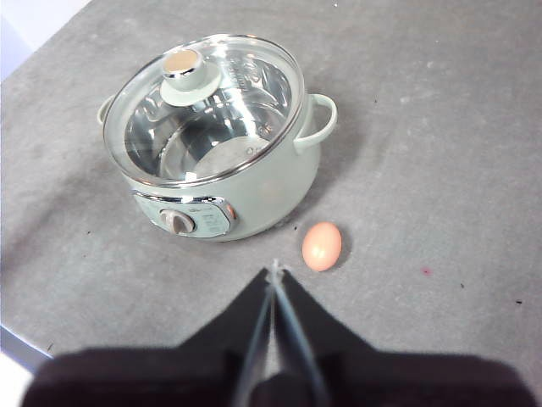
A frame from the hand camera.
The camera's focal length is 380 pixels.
On screen, is the lid positioned down or up compared with the egg?
=> Up
Relative position in the image: is the egg right or left of the lid?
=> Right
